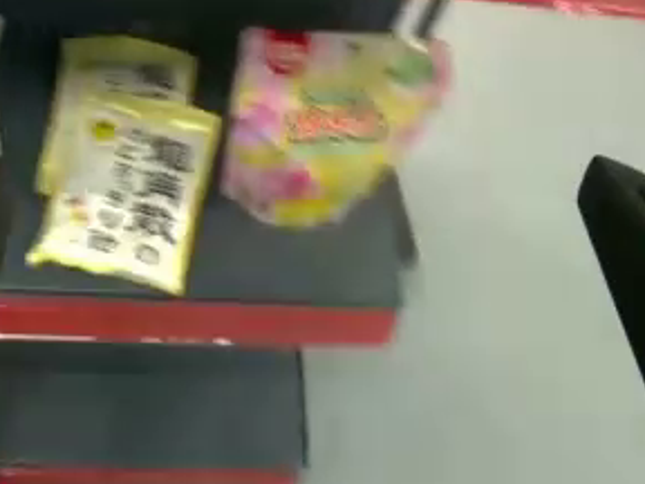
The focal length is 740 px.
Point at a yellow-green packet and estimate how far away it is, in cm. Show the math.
Location: (332, 119)
Opposite edges: (231, 118), (407, 138)
Apparent span = √((407 − 231)² + (138 − 118)²) = 177 px
Real span ≈ 15.4 cm
Distance = focal length × real span / apparent span = 740 × 15.4 / 177 = 64.4 cm
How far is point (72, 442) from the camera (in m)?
0.958
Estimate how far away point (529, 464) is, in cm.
117.6
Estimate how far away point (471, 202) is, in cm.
138.9
